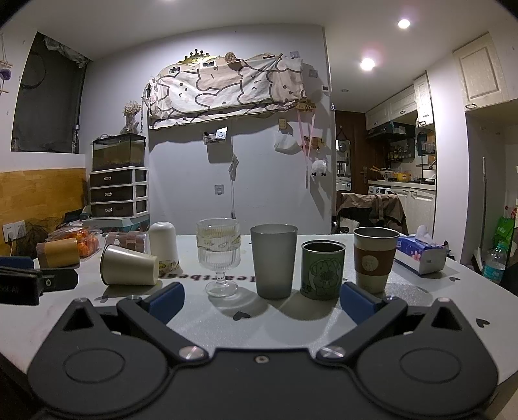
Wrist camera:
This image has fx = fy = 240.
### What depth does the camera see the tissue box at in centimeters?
The depth is 39.9 centimeters.

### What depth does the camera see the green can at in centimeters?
The depth is 34.9 centimeters.

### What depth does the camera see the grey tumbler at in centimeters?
The depth is 35.1 centimeters.

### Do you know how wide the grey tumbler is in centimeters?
It measures about 6.3 centimeters.

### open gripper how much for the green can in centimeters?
Approximately 6.7 centimeters.

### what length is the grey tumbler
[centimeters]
It comes to about 12.3 centimeters.

